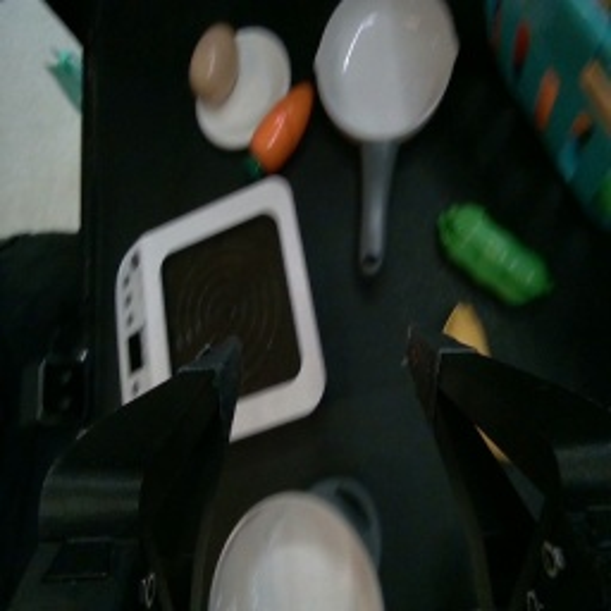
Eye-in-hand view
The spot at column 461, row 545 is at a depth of 300 millimetres.
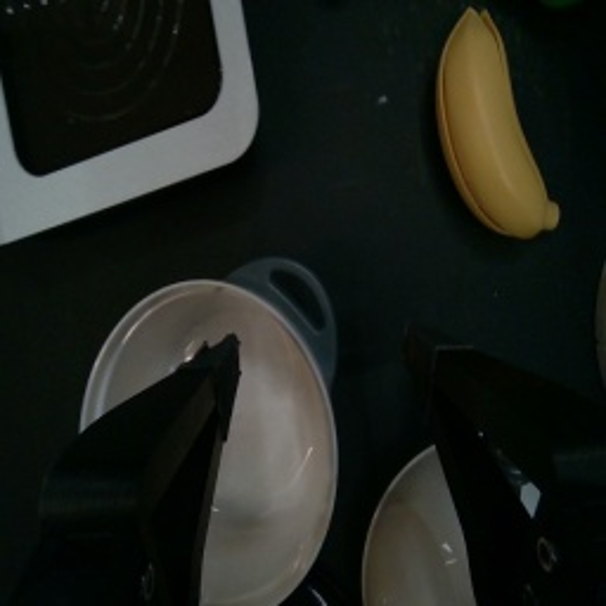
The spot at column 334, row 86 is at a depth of 244 millimetres.
